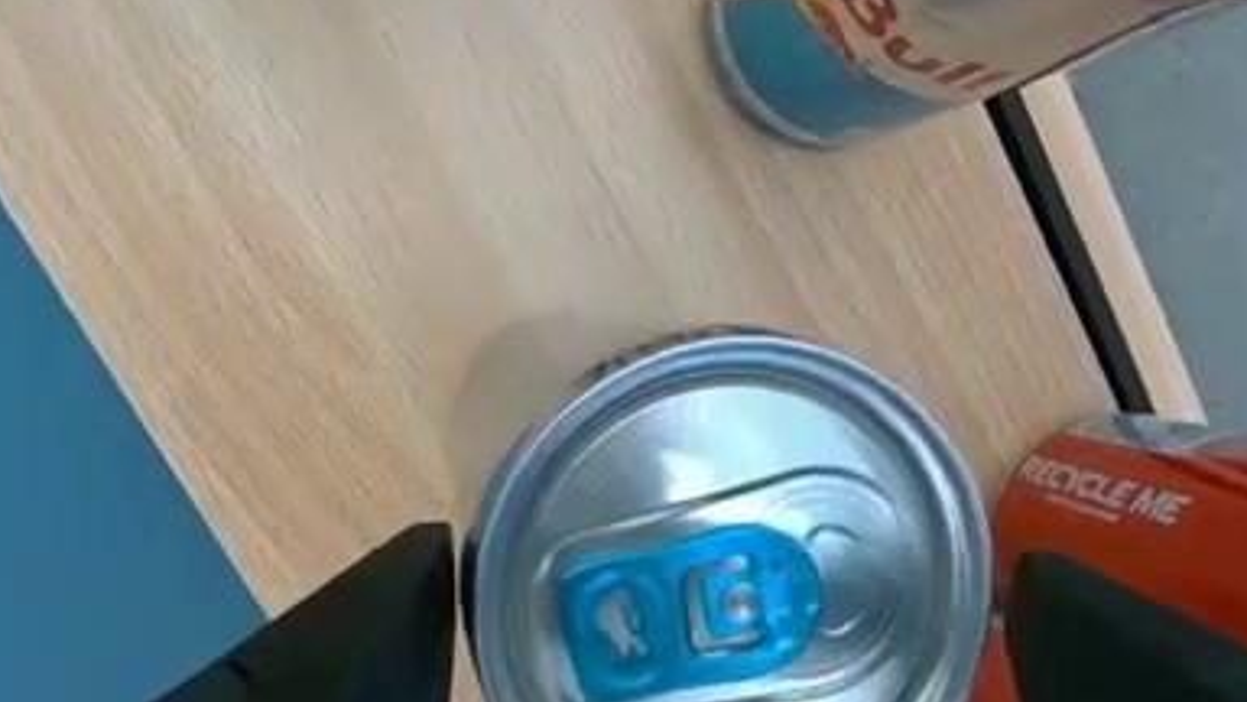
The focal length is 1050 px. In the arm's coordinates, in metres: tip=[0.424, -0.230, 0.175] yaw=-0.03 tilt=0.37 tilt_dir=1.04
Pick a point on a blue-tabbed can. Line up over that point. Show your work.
Blue-tabbed can: pixel (725, 622)
Going straight down, the gripper lands at: (750, 591)
Offset right in the image: about -0.005 m
Offset up in the image: about -0.001 m
Image right, in the arm's axes = (cos(yaw), sin(yaw)) = (cos(-0.03), sin(-0.03)) = (1.000, -0.030)
Image up, in the arm's axes = (-sin(yaw), cos(yaw)) = (0.030, 1.000)
Move = offset right * image right + offset up * image up = -0.005 * (1.000, -0.030) + (-0.001) * (0.030, 1.000) = (-0.005, -0.001) m
Target = tip + move = (0.424, -0.230) + (-0.005, -0.001) = (0.419, -0.231) m
Length of the move = sqrt((-0.005)^2 + (-0.001)^2) = 0.005 m
Lined up before moving (within 0.02 m)? 0.005 < 0.02, so yes
